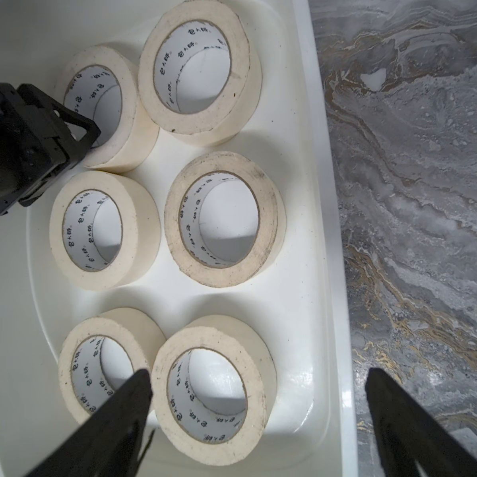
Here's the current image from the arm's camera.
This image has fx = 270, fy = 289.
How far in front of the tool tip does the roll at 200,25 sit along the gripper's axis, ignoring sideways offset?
Close to 24.6 centimetres.

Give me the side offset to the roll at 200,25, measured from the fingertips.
Roughly 6.0 centimetres to the left.

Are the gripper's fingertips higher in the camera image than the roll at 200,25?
No.

